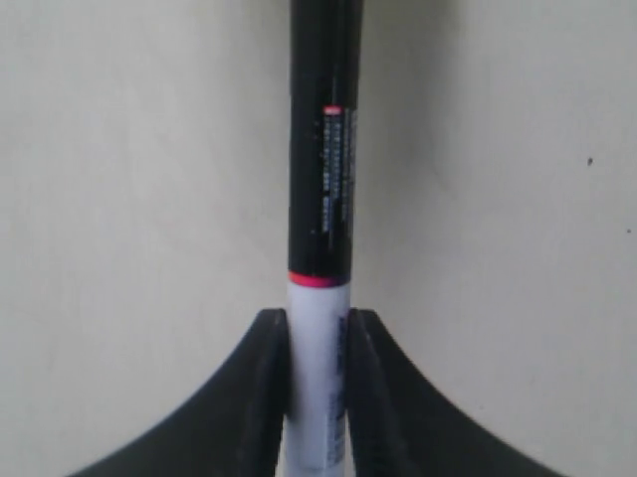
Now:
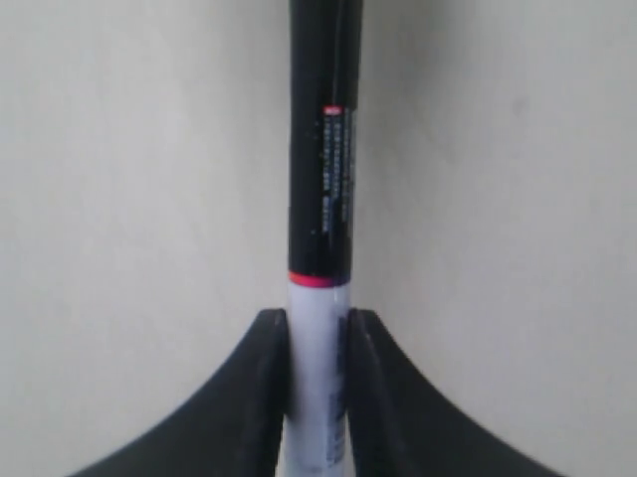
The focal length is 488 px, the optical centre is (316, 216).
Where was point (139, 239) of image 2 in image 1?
out of view
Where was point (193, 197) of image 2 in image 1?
out of view
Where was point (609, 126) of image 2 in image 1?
out of view
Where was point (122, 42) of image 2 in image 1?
out of view
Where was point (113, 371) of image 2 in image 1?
out of view
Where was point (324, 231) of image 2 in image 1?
moved
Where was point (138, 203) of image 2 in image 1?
out of view
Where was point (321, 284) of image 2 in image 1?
moved
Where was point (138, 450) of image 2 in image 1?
on the gripper
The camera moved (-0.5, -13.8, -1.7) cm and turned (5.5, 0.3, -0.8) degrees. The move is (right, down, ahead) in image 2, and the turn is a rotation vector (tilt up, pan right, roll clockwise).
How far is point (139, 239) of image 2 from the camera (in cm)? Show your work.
Match in image 1: out of view, so can't triangulate
Depth by eye ≈ 16.5 cm
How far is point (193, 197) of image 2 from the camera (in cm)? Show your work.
Match in image 1: out of view, so can't triangulate
Depth by eye ≈ 15.5 cm
